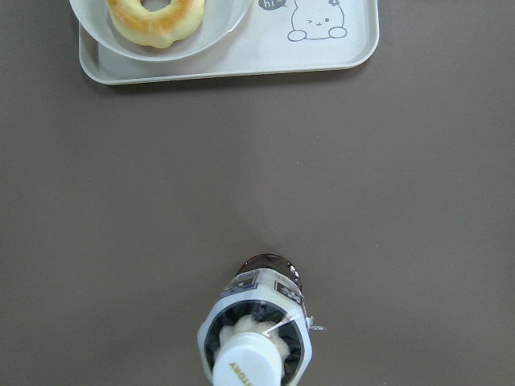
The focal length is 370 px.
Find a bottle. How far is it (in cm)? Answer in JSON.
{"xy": [253, 337], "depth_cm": 17.2}
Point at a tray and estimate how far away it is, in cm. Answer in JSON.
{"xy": [278, 39], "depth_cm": 38.4}
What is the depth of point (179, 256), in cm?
37.7
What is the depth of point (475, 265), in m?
0.354
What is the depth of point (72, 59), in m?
0.402
